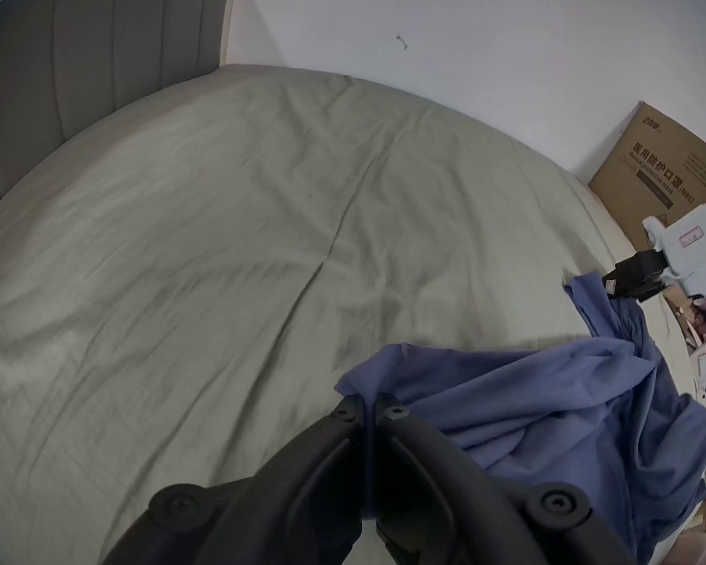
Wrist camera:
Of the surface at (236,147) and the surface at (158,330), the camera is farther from the surface at (236,147).
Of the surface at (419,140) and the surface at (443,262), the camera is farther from the surface at (419,140).
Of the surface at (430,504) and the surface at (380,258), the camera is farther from the surface at (380,258).
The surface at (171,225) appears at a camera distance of 0.177 m.
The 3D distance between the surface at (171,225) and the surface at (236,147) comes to 0.140 m.
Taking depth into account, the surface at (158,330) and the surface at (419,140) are 0.435 m apart.
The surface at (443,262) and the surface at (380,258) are 0.057 m apart.
